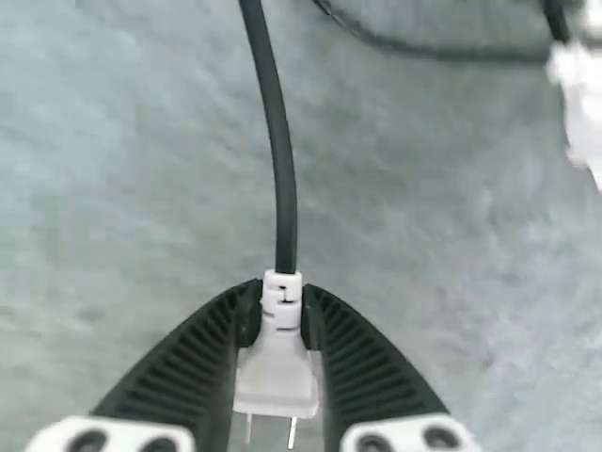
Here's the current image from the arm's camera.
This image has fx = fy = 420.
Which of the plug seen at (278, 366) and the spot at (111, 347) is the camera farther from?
The spot at (111, 347).
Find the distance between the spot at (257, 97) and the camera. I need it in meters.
0.152 m.
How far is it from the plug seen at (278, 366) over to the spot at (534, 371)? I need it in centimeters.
12.8 cm.
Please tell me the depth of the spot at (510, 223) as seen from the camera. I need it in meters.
0.172 m.
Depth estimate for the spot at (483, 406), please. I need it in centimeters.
18.8 cm.
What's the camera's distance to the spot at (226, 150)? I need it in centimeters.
15.5 cm.
